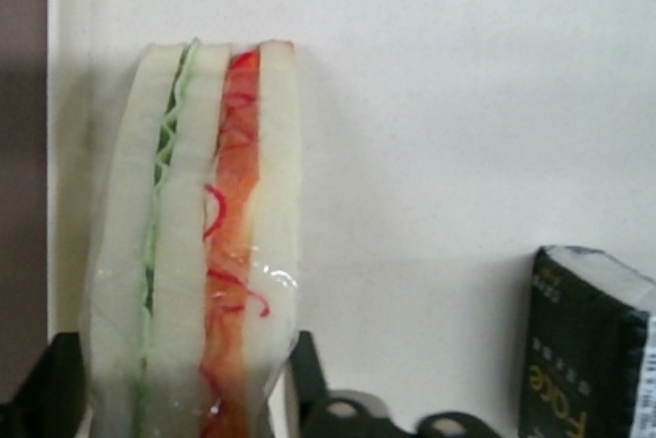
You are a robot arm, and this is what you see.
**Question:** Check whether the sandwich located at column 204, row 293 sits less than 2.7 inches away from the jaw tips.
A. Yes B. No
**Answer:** A. Yes

